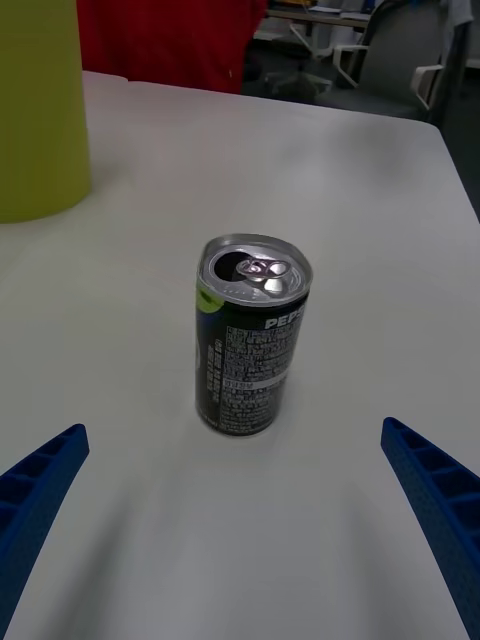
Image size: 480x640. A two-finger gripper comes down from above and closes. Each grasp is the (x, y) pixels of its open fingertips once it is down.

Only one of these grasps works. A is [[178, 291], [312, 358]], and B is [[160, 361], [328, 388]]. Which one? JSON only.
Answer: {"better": "A", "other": "slips"}

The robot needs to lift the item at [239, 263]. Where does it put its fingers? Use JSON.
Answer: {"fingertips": [[177, 305], [324, 323]]}

